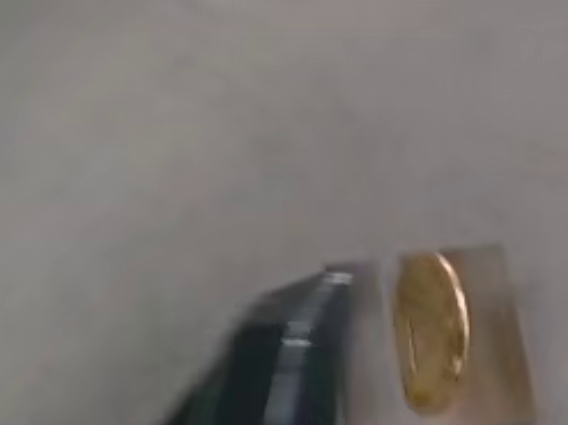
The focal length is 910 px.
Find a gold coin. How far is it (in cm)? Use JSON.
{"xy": [431, 313], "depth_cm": 15.5}
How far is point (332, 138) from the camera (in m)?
0.19
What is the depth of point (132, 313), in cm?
16.4
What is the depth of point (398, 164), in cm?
18.3
